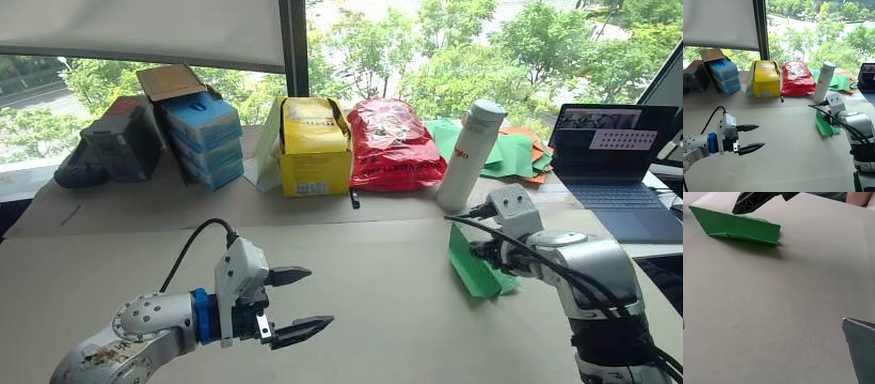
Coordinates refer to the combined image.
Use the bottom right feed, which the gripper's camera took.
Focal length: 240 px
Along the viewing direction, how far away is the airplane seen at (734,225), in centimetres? 34.9 cm, roughly.
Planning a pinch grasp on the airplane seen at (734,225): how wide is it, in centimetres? Best guess: 3.4 cm.
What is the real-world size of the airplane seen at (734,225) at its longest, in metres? Around 0.129 m long.
